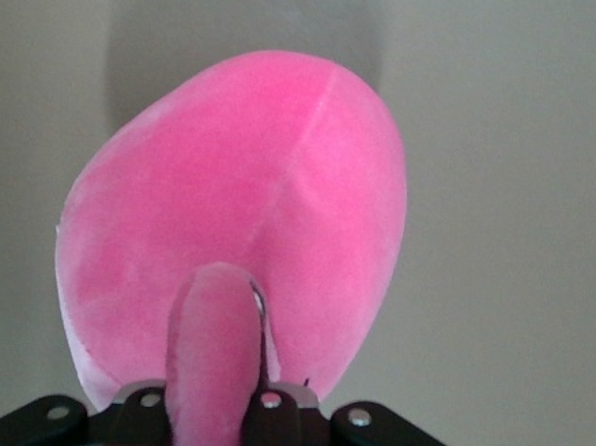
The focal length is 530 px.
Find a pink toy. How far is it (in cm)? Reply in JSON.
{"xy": [261, 173], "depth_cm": 17.2}
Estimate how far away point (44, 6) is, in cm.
27.0
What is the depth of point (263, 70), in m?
0.20
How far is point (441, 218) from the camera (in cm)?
30.4
